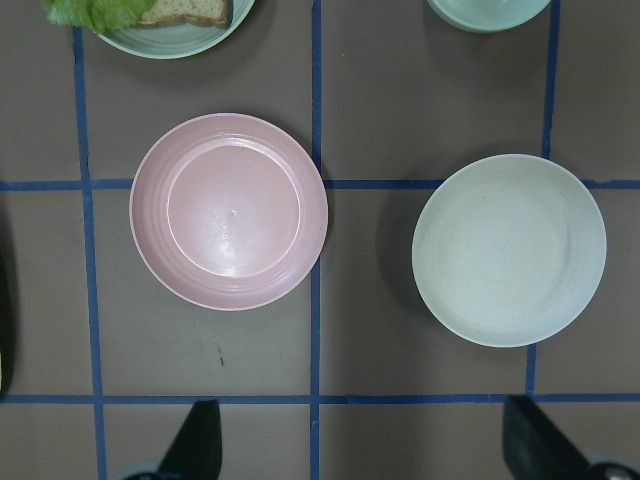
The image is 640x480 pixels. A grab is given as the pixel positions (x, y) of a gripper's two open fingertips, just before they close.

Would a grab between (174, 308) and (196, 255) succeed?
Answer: Yes

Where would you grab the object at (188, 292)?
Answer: [[140, 278], [195, 255]]

